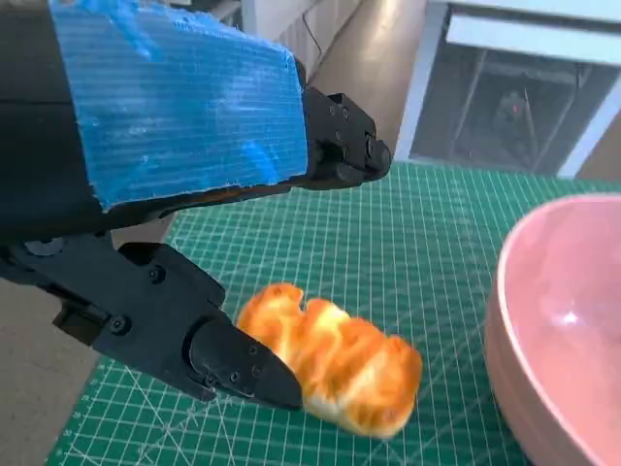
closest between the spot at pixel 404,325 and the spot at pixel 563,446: spot at pixel 563,446
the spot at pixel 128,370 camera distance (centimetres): 23.8
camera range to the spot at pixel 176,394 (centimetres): 22.8
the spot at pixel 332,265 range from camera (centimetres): 30.3
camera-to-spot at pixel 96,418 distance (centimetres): 21.7
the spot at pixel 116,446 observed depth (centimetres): 20.8
